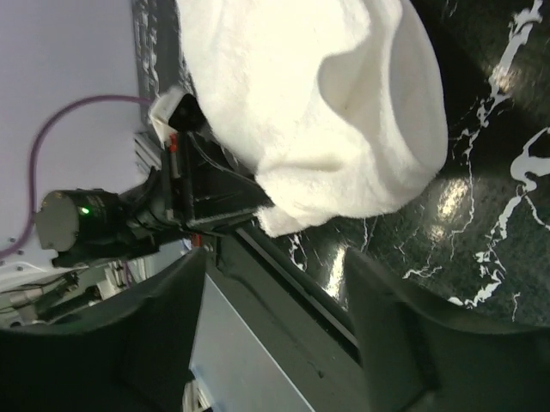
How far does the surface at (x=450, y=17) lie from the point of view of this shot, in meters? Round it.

0.19 meters

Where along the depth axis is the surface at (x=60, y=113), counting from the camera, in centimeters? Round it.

65 centimeters

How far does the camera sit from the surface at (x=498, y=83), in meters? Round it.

0.17 meters

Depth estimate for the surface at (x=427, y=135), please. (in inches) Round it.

7 inches

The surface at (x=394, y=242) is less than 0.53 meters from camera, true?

yes

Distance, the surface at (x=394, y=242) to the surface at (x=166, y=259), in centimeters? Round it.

61 centimeters

